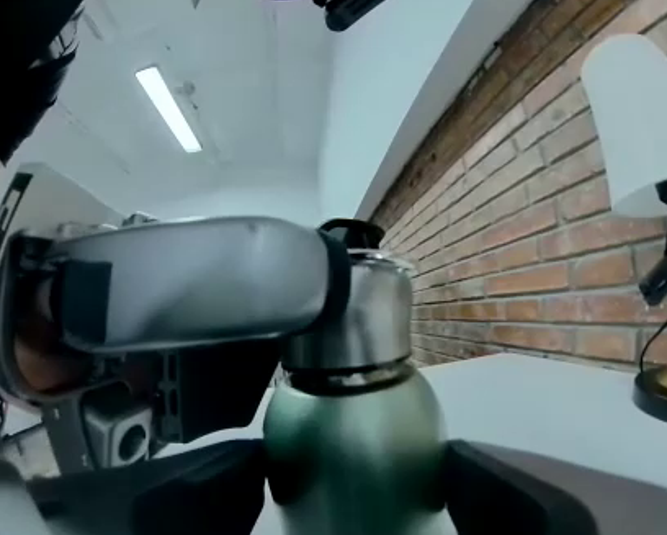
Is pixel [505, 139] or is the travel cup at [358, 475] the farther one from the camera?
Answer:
The more distant is pixel [505, 139].
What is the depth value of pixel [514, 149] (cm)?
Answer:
Somewhere near 46.4cm.
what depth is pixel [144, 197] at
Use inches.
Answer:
The depth is 133.1in.
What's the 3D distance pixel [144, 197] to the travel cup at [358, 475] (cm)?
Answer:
Just about 457.8cm.
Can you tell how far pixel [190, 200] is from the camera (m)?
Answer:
Roughly 3.476m from the viewpoint.
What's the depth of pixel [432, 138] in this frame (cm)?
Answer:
Looks like 81.9cm.
